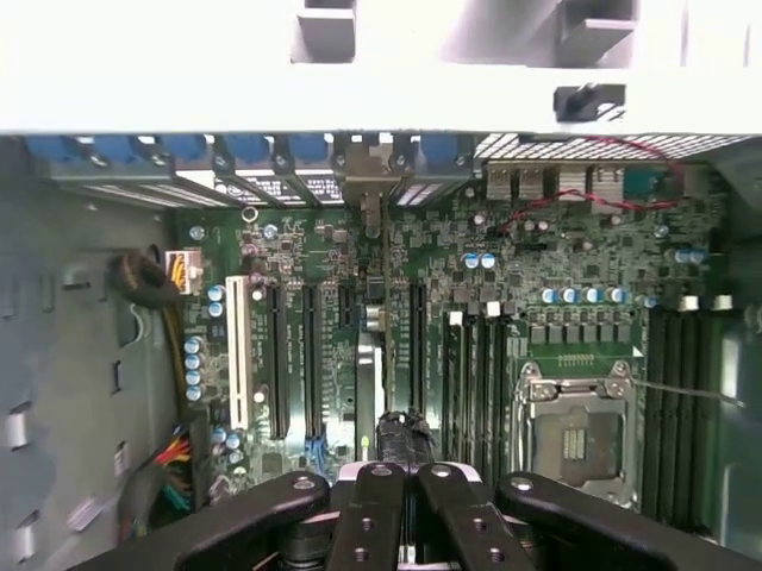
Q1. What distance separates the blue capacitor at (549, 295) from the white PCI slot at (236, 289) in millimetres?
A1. 177 mm

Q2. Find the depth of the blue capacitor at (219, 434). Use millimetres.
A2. 269 mm

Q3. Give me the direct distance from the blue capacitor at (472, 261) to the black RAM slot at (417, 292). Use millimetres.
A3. 36 mm

